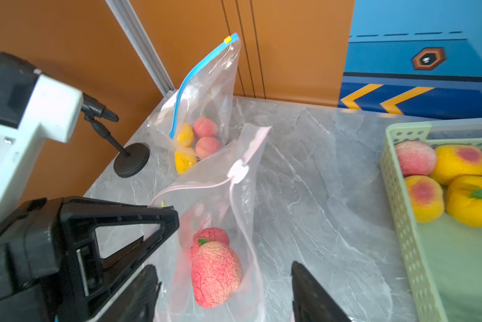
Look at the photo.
(1) If the image centre were the origin and the x-axis pointed right, would the round pink peach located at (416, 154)'s x value be negative or positive? Return JSON.
Solution: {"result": "positive"}
(2) With the camera held level facing north, which way from centre lies the round pink peach, west or east? Return JSON.
Solution: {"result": "east"}
